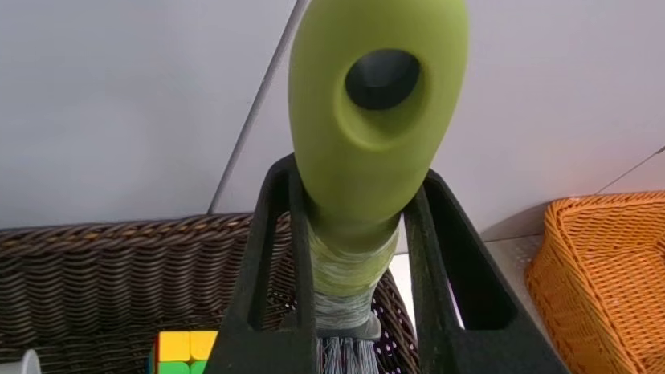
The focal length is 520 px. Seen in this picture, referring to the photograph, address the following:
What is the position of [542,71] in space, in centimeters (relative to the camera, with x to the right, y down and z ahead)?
(11.9, -6.5, 29.9)

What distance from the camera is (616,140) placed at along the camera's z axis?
0.423 metres

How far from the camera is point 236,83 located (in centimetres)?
22.8

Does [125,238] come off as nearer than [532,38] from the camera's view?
No

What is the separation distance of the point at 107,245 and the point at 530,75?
257mm

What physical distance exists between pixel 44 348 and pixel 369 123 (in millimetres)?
321

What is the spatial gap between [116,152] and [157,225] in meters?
0.071

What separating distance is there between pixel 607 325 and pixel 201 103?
38.1 centimetres

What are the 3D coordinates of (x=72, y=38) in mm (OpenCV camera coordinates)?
(-93, -53, 181)

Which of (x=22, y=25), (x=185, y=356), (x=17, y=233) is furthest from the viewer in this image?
(x=185, y=356)

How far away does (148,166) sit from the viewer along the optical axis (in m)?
0.259

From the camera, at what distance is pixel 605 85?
33.7cm

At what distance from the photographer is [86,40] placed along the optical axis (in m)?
0.184

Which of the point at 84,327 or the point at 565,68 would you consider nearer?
the point at 565,68

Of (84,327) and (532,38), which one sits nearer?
(532,38)

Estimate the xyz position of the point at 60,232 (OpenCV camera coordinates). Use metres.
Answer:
(-0.149, 0.025, 0.276)

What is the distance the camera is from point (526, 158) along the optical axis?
399 mm

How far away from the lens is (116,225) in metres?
0.291

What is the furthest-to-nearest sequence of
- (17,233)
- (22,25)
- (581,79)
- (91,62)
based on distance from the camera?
1. (581,79)
2. (17,233)
3. (91,62)
4. (22,25)

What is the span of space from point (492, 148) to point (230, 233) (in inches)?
7.39

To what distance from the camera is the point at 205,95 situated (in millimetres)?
228

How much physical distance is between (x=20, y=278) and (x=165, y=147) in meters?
0.119

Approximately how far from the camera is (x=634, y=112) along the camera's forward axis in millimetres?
387
